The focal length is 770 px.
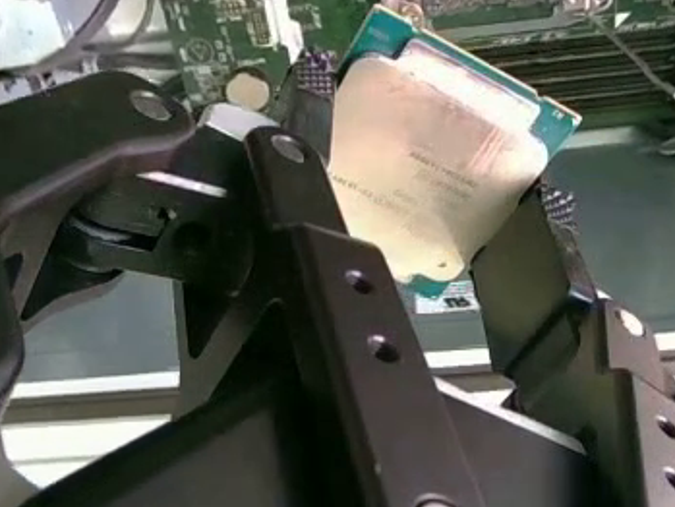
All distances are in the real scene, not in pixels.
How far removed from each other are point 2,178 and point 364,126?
73 millimetres

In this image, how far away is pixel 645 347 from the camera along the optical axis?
11.5 centimetres

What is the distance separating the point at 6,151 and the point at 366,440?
0.051 meters

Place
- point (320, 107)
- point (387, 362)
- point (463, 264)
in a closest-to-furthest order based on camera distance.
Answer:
1. point (387, 362)
2. point (320, 107)
3. point (463, 264)

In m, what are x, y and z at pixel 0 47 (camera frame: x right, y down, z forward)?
(-0.116, -0.071, 0.263)

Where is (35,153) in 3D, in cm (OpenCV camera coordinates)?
(-3.4, -1.1, 8.7)

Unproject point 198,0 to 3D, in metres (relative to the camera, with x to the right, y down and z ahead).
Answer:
(-0.061, -0.111, 0.333)

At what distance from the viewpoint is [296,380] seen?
0.264 ft

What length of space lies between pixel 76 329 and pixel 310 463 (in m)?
0.239

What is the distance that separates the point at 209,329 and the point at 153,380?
162mm

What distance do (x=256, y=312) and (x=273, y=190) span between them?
1.7 cm

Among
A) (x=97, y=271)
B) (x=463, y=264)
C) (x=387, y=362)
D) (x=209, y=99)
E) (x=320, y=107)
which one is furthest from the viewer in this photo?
(x=209, y=99)

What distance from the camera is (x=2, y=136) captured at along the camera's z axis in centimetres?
8.6

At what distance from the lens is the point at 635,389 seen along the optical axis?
97 millimetres

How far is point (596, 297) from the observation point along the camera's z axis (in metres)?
0.125

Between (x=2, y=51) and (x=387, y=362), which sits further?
(x=2, y=51)

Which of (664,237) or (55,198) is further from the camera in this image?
(664,237)

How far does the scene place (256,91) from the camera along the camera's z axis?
0.351m

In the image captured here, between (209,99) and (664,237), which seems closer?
(664,237)

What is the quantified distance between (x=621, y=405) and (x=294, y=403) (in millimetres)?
43

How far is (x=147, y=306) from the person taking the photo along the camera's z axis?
0.300 metres

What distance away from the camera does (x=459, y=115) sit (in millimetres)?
137

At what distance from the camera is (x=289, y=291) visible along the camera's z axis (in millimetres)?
86
